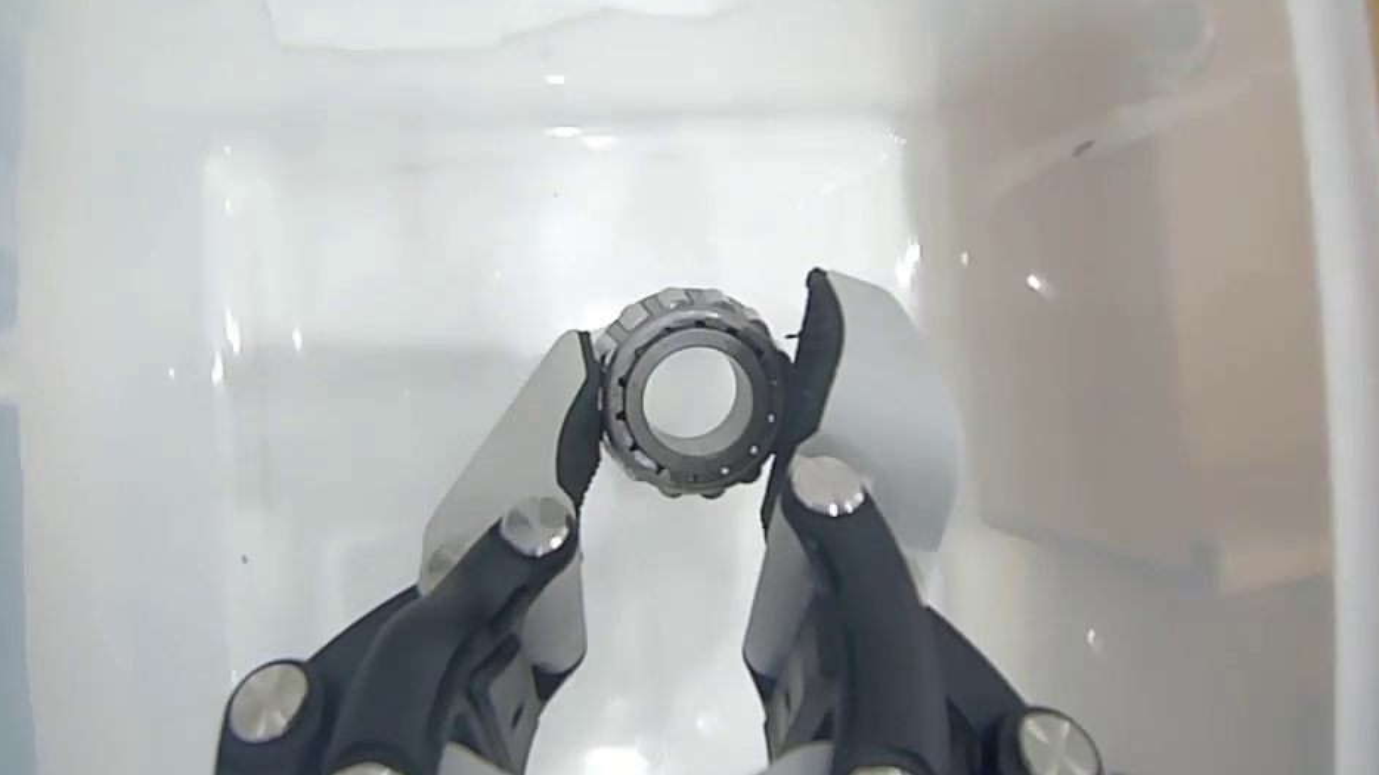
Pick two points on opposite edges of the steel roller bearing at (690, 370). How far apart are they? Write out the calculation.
Real size ≈ 3.6 cm
Endpoints: (690, 288), (690, 493)
Size in pixels = 493 − 288 = 205 px
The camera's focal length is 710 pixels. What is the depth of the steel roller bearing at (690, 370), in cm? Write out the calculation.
Distance = focal length × real size / size in pixels = 710 × 3.6 / 205 = 12.5 cm
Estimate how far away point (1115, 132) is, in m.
0.121
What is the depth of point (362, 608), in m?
0.158
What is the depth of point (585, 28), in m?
0.131
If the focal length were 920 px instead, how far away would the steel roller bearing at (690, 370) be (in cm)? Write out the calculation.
Distance = focal length × real size / size in pixels = 920 × 3.6 / 205 = 16.2 cm
